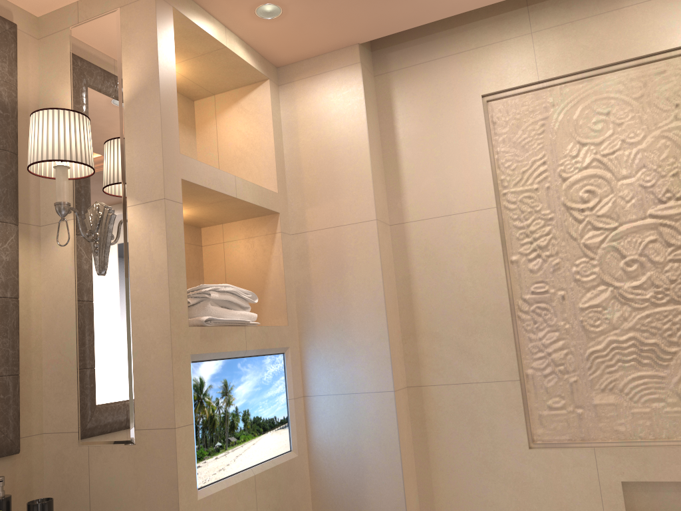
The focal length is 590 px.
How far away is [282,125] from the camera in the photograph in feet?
8.05

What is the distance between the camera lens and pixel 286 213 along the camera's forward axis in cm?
238

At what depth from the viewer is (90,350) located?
68.2 inches

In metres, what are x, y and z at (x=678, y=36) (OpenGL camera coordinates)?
(1.16, 0.75, -2.03)

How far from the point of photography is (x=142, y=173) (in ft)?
5.68

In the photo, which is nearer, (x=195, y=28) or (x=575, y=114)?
(x=195, y=28)

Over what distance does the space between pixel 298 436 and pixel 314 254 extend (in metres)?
0.70

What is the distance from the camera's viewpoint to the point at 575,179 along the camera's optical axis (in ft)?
7.01

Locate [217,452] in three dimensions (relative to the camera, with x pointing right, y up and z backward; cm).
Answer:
(-37, -59, -177)

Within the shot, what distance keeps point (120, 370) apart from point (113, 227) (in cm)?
42

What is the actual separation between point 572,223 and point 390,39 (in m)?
1.06

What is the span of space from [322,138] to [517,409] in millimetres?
1267

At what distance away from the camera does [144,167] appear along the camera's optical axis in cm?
173

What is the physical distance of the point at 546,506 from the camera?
6.69 feet

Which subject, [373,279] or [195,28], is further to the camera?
[373,279]

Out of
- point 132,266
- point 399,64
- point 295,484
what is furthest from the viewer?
point 399,64

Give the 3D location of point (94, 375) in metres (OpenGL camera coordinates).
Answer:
(-0.72, -0.35, -1.72)

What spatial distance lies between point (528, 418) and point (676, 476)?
0.48m

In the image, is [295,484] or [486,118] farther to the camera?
[486,118]

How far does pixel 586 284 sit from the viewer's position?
2088 mm

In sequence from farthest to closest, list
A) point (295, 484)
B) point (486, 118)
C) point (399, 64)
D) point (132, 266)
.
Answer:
point (399, 64) → point (486, 118) → point (295, 484) → point (132, 266)

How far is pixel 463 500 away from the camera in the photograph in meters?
2.15

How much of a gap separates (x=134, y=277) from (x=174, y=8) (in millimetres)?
866
